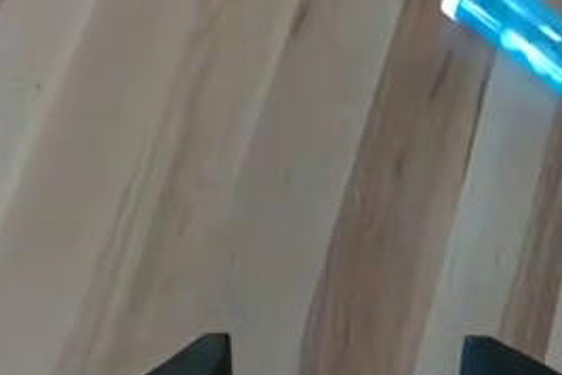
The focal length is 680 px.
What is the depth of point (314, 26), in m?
0.296
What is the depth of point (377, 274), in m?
0.263
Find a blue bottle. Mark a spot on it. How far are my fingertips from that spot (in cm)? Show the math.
Where the fingertips would meet: at (360, 369), depth ≈ 11.0 cm
Blue bottle: at (523, 26), depth ≈ 26.8 cm
Forward = object depth - fingertip depth = 26.8 - 11.0 = 15.8 cm
Right of the fingertips ≈ 7.9 cm
Down from the fingertips ≈ -10.7 cm
Straight-line distance = sqrt(forward^2 + right^2 + down^2) = sqrt(15.8^2 + 7.9^2 + (-10.7)^2) = 20.7 cm
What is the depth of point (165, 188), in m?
0.282
